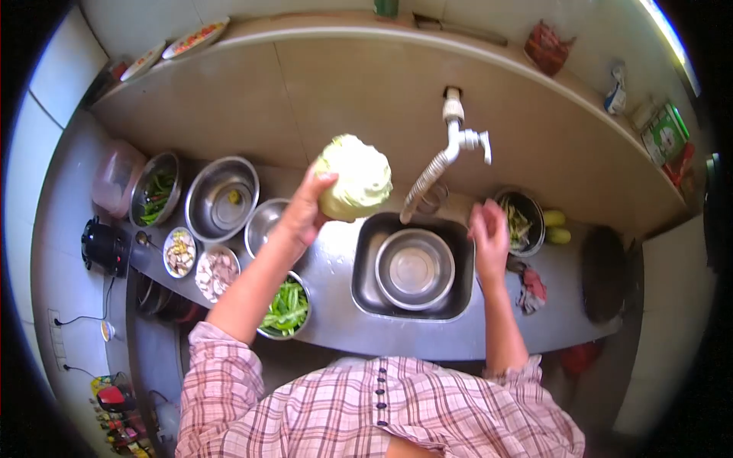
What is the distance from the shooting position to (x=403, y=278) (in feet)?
2.687

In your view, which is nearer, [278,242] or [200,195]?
[278,242]

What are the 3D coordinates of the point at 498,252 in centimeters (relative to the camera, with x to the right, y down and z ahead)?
(22.4, 6.2, 34.5)

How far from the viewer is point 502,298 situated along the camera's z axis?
338mm

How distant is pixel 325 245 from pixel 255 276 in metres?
0.381

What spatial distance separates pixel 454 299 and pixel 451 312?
2.01 inches

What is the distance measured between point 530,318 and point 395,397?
641 mm

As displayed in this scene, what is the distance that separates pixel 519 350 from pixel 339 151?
0.454 m

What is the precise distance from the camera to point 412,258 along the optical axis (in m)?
0.833

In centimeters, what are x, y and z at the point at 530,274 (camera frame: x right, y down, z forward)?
(55.5, 19.8, 62.7)

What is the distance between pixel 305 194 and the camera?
1.030 ft

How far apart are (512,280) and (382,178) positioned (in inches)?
24.61

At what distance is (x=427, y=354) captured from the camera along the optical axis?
23.30 inches

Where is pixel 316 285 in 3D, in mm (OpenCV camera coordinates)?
(-139, 203, 648)

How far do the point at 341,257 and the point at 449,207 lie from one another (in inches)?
14.42

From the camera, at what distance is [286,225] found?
12.59 inches

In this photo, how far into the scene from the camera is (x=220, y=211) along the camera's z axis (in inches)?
28.18

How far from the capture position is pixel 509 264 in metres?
0.665

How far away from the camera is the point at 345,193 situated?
314 millimetres
